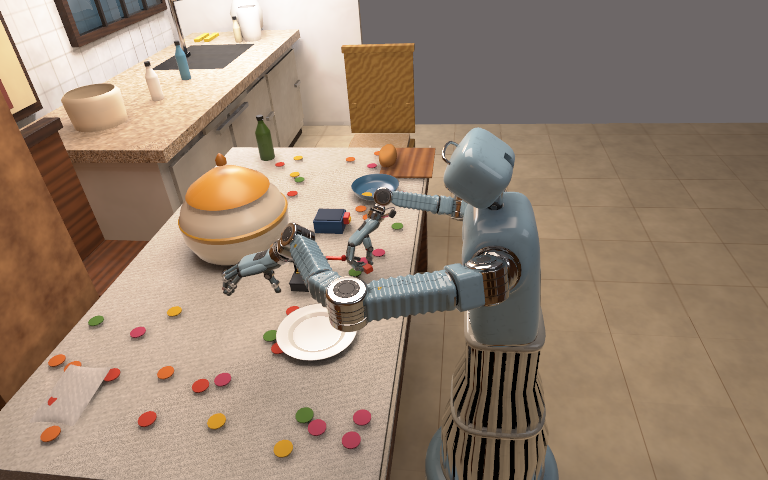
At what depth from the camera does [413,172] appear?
8.369ft

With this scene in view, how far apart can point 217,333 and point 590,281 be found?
7.056 feet

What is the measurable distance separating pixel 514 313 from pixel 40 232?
153.2 centimetres

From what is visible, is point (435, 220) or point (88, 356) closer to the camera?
point (88, 356)

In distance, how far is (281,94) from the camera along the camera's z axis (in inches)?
173.13

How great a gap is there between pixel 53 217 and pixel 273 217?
73.4 centimetres

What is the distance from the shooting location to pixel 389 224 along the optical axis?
7.242ft

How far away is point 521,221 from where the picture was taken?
3.985 ft

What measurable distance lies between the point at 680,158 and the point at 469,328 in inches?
140.64

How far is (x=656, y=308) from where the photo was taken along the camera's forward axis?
277.9 cm

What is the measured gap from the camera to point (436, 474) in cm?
182.4

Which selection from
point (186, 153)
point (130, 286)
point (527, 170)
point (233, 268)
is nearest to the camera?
point (233, 268)

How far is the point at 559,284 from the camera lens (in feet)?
9.802

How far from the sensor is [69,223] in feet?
8.246

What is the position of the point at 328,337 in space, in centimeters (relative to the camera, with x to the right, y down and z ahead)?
(-17.7, 31.1, 166.6)

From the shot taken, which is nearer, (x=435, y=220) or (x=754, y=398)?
(x=754, y=398)

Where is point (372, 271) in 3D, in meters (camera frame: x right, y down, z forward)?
(-0.041, 0.111, 1.842)

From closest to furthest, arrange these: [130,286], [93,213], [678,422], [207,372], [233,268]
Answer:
[233,268]
[207,372]
[130,286]
[678,422]
[93,213]

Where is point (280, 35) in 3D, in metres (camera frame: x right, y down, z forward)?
(-0.888, -1.754, 4.483)

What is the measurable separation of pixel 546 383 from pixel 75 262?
2022 millimetres

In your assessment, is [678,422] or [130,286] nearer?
[130,286]

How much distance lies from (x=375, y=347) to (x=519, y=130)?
369.5cm

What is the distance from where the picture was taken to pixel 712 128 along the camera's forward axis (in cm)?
460.9
